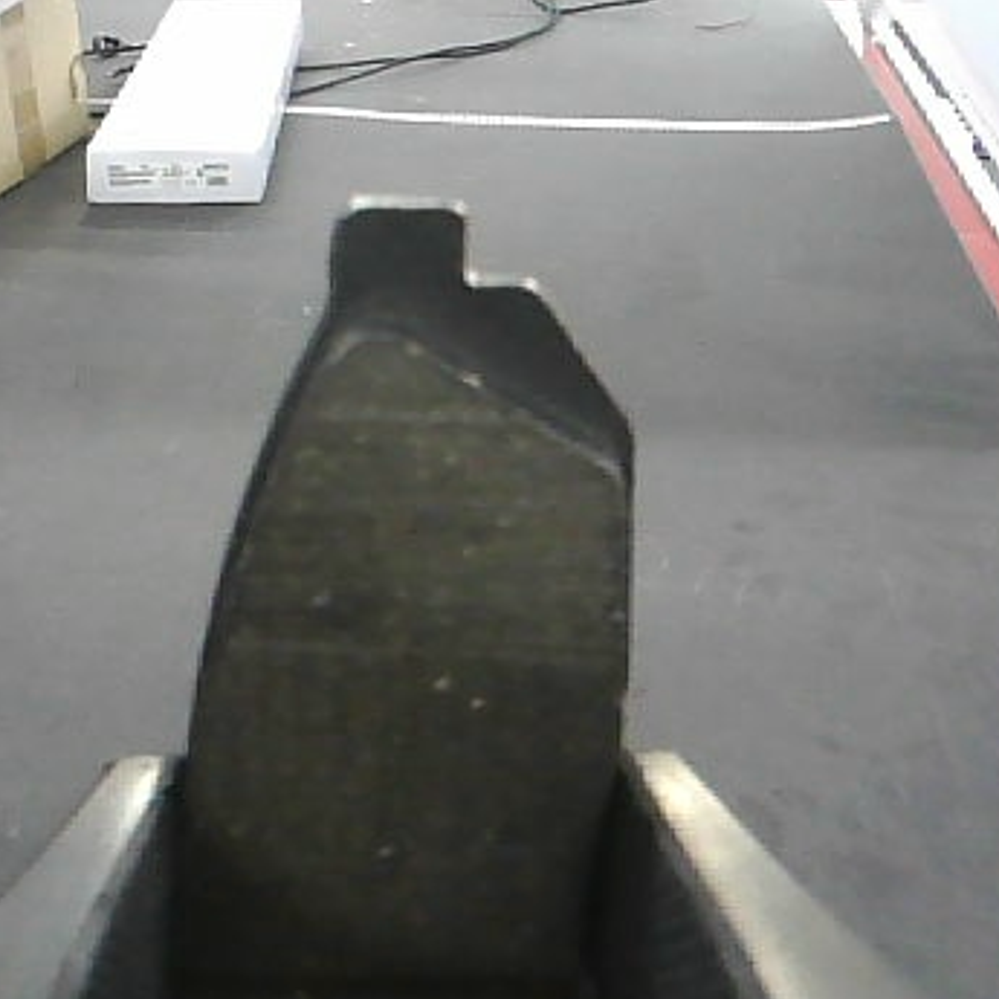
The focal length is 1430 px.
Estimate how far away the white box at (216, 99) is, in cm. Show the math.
Physical size ≈ 14.1 cm
Edge pixels: (117, 99), (285, 99)
Apparent size = 285 - 117 = 168 px
Distance = focal length × physical size / apparent size = 1430 × 14.1 / 168 = 120.0 cm
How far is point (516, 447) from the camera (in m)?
0.116
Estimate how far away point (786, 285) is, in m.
0.967
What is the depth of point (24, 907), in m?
0.097
